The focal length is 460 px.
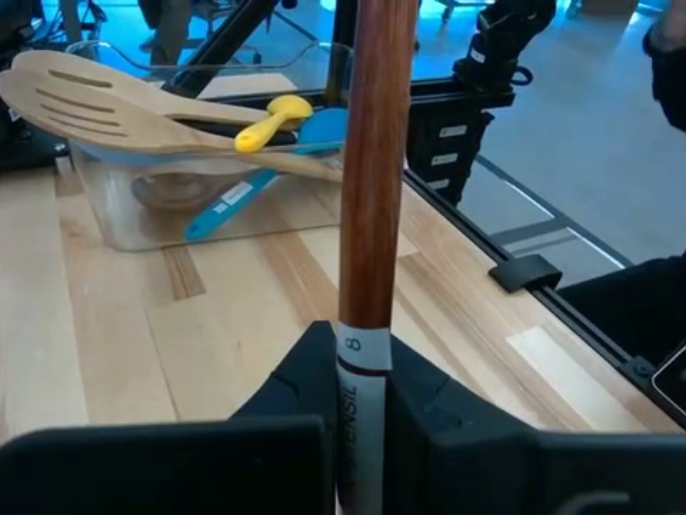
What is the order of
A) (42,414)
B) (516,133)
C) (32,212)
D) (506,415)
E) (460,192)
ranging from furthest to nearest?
(516,133) → (460,192) → (32,212) → (42,414) → (506,415)

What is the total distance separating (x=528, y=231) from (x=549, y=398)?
1.916 metres

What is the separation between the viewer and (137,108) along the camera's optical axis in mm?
288

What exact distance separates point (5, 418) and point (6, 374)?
0.030 meters

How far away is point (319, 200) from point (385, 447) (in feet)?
1.183

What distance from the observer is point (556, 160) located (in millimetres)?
2644

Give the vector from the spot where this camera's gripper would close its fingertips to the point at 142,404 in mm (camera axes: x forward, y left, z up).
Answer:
(142, 116, -62)

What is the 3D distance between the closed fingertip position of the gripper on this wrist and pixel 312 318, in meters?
0.212

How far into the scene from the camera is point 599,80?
12.554ft

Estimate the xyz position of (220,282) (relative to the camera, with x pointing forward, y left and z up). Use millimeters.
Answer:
(333, 89, -18)

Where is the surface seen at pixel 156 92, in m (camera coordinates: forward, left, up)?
(0.330, 0.136, 0.121)

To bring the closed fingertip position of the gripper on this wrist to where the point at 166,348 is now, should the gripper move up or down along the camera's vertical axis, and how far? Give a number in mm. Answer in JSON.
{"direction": "down", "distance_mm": 37}

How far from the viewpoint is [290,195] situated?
1.400 ft

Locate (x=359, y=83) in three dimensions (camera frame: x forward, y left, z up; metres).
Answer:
(0.070, -0.002, 0.026)

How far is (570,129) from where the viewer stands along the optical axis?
3.002m

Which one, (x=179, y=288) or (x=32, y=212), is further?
(x=32, y=212)

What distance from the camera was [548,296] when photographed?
37.3cm

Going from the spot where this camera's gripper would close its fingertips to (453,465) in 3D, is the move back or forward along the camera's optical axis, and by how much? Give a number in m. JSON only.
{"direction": "back", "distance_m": 0.058}

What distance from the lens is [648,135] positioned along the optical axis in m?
3.074

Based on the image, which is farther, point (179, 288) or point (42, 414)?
point (179, 288)

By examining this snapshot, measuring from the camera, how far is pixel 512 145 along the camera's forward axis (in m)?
2.726

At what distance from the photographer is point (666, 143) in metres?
3.005

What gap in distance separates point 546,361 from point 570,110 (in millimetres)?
3411

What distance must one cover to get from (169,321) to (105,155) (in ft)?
0.381

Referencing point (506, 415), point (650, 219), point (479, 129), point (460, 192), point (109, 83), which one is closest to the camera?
point (506, 415)

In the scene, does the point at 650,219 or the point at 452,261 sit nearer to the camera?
the point at 452,261

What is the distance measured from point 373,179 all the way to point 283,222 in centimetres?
33.1
